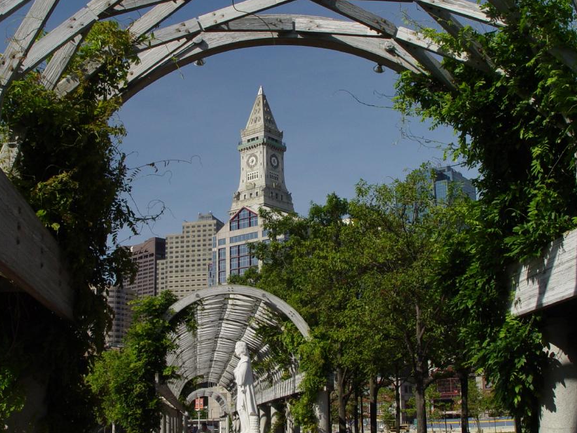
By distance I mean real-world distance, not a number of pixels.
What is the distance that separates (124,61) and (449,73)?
12.1 feet

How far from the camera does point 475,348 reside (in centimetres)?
755

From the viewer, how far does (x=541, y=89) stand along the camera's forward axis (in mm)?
6350

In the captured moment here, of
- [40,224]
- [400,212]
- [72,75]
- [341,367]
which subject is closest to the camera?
[40,224]

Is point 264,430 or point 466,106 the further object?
point 264,430

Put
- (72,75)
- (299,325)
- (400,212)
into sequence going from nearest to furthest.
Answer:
1. (72,75)
2. (299,325)
3. (400,212)

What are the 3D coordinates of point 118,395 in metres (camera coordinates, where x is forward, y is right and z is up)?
(16.37, -4.27, -4.49)

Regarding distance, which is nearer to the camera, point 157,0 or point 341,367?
point 157,0

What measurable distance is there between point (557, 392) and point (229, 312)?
14.8 meters

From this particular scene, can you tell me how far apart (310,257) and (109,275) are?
62.9ft

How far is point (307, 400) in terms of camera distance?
16138 millimetres

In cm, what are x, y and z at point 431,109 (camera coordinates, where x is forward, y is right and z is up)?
(783, 172, 129)

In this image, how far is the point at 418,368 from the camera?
18.6 meters

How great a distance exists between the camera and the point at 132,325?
1618 centimetres

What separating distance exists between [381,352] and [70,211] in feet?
50.6

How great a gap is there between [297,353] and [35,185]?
10.8 metres

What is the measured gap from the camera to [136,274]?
24.8 feet

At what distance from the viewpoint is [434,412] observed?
1888 inches

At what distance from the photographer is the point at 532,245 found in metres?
6.62

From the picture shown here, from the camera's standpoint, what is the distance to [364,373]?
2739 cm

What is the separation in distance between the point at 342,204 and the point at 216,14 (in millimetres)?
23572

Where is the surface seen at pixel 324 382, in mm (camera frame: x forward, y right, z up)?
(16039, 879, -4094)

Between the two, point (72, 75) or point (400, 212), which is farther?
point (400, 212)
